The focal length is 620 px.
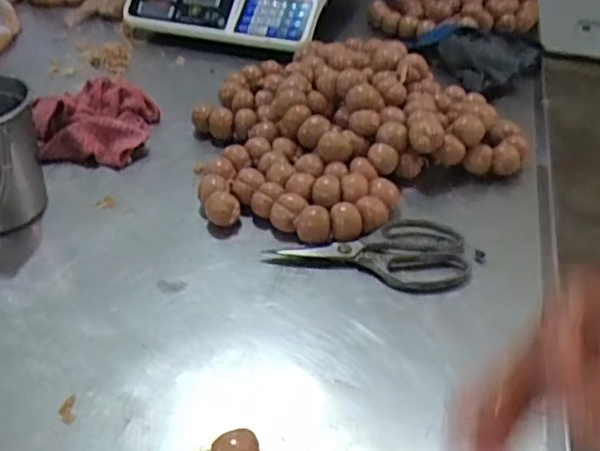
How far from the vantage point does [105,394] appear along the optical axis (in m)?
0.503

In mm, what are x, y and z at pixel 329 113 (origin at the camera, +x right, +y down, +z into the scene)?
(37, -138, 768)

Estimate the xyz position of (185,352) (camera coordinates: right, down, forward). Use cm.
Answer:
(-10.0, 11.1, 54.0)

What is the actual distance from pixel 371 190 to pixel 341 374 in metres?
0.216

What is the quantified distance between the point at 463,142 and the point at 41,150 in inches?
19.32

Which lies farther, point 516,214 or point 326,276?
point 516,214

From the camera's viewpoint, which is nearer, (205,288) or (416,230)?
(205,288)

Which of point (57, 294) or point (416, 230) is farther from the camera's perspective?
point (416, 230)

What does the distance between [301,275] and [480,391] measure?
0.651 feet

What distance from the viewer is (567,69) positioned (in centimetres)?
233.8

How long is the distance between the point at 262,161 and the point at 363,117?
0.126 meters

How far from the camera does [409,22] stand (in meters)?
0.968

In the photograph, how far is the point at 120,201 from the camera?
69.6cm

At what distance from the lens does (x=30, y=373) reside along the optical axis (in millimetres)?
520

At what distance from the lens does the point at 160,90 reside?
36.94 inches

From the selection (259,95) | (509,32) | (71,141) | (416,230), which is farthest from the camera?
(509,32)

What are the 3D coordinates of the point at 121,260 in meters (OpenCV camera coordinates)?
(-0.179, 0.036, 0.624)

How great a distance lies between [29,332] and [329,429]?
0.282m

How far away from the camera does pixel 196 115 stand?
0.786 meters

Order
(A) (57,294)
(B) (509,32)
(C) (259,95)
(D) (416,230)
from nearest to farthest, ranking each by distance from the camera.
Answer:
(A) (57,294) → (D) (416,230) → (C) (259,95) → (B) (509,32)

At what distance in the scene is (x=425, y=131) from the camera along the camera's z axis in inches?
27.03

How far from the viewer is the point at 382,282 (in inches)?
23.64

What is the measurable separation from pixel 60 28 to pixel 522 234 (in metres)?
0.800
